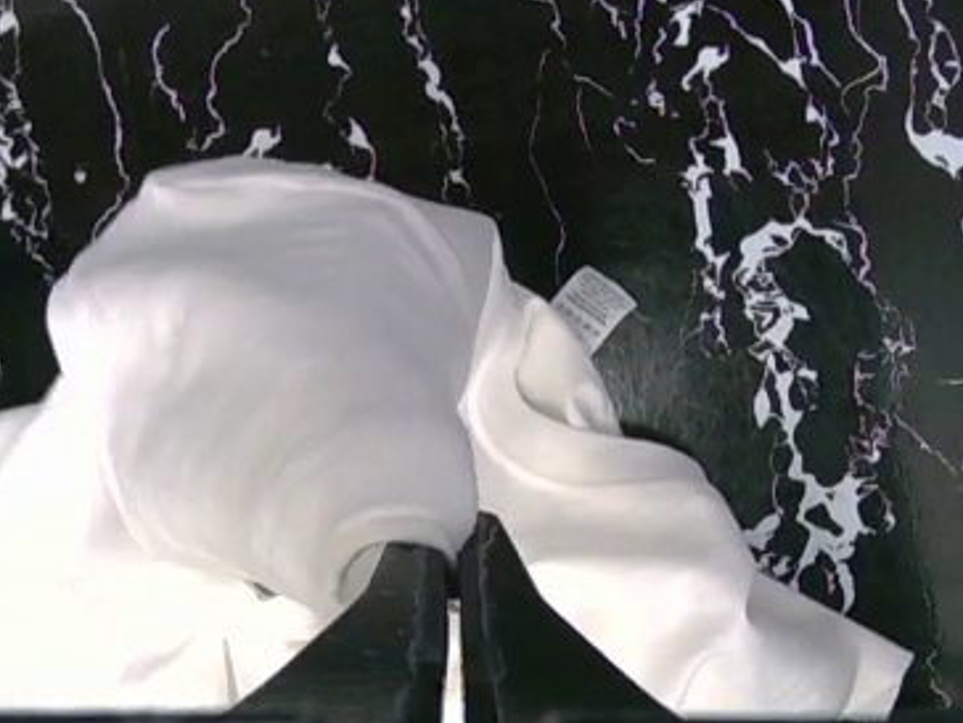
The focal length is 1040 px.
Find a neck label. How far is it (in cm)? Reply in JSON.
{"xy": [593, 303], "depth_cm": 43.8}
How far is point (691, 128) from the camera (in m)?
0.43
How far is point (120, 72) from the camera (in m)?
0.45
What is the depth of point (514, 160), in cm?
43.6
